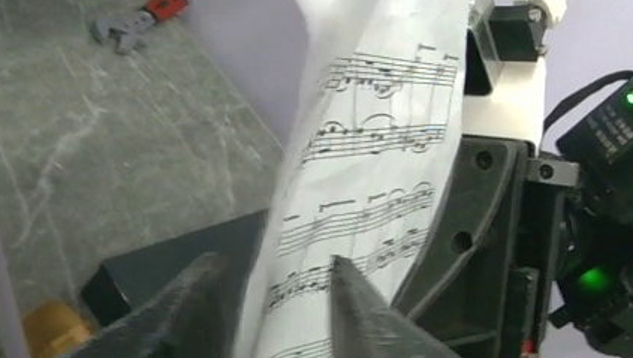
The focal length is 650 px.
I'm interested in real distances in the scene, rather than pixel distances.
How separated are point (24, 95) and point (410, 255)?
0.543m

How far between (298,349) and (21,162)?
48.6 centimetres

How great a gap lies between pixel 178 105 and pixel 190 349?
73.7cm

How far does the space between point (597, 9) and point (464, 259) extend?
588mm

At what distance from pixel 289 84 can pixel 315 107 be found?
781 millimetres

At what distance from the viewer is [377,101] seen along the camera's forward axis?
193mm

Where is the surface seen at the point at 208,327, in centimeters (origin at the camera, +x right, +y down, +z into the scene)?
(-1.8, 2.5, 10.9)

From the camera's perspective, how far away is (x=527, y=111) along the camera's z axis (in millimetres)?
269

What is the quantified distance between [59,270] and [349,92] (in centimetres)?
43.4

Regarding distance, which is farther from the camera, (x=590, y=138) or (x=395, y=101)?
(x=590, y=138)

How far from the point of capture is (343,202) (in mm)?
187

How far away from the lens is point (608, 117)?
0.303 metres

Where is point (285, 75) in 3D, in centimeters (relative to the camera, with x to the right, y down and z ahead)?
(-4.6, -14.9, 94.0)

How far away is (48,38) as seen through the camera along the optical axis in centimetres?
73.1

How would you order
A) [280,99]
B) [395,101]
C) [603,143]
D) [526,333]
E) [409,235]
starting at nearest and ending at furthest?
1. [395,101]
2. [409,235]
3. [526,333]
4. [603,143]
5. [280,99]

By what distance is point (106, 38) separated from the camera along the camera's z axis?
79.4cm

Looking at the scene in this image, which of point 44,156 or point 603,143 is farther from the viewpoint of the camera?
point 44,156

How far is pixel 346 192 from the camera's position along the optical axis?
18.7 centimetres

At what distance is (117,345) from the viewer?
9.0 centimetres

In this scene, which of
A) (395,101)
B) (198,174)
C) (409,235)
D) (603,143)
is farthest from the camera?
(198,174)

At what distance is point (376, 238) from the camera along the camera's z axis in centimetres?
20.6

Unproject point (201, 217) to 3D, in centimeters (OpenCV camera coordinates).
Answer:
(-12.4, 4.2, 69.4)

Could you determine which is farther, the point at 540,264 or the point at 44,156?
the point at 44,156
